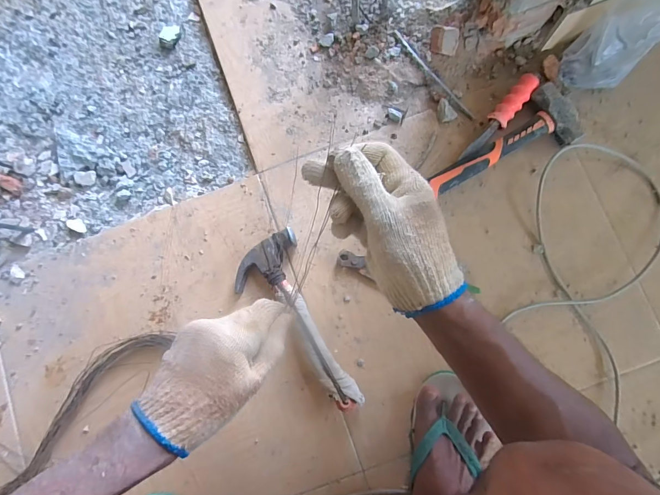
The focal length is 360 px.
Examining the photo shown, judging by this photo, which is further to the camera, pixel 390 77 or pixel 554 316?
pixel 390 77

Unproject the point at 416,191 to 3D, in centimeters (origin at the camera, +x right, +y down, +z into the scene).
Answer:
(7.2, -4.6, 29.1)

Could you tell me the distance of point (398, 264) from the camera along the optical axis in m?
0.272

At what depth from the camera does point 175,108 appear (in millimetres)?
632

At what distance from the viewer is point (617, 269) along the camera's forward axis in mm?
512

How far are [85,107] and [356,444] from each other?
2.362ft

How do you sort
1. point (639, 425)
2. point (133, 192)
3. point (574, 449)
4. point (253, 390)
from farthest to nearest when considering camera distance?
point (133, 192) > point (639, 425) > point (253, 390) > point (574, 449)

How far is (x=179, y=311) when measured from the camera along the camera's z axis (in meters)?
0.583

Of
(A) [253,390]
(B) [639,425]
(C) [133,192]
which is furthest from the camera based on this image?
(C) [133,192]

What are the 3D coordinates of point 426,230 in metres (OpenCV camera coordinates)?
(0.076, -0.013, 0.276)

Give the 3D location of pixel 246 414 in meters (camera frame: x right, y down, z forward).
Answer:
(-0.125, 0.254, 0.545)

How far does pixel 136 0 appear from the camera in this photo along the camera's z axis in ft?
2.139

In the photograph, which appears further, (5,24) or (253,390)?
(5,24)

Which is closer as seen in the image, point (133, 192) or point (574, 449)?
point (574, 449)

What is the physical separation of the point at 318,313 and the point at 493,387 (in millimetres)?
308

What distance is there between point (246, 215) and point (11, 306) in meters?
0.405

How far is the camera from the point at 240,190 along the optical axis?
59.8 cm

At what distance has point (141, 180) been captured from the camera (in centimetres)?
61.9

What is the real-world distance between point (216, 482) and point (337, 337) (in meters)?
0.278

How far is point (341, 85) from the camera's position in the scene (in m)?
0.598

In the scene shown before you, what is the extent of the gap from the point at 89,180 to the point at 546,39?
0.765 meters

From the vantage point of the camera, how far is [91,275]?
0.594m

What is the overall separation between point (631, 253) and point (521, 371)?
14.37 inches
